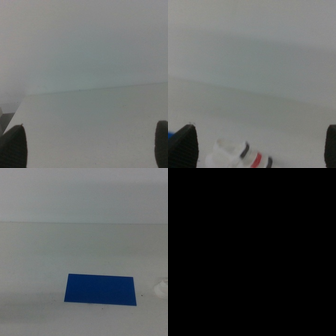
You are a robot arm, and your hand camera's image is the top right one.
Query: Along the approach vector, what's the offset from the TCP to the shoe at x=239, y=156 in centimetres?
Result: Looks like 19.2 centimetres.
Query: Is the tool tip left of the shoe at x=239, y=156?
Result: no
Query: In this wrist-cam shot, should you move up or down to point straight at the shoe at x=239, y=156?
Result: Down, in its own frame.
